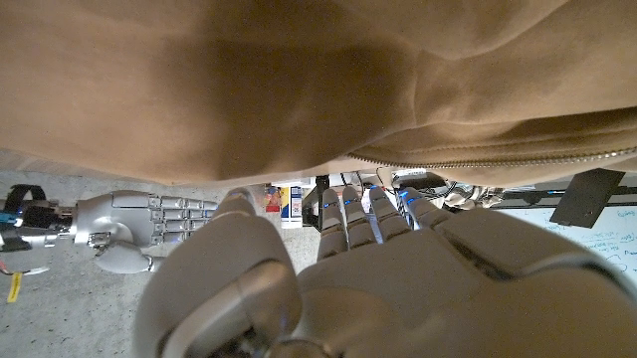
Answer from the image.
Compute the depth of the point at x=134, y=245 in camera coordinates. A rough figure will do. 33 centimeters
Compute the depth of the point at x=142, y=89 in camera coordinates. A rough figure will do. 9 centimeters
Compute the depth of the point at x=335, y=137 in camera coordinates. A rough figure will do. 11 centimeters
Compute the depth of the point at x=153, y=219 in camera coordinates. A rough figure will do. 35 centimeters
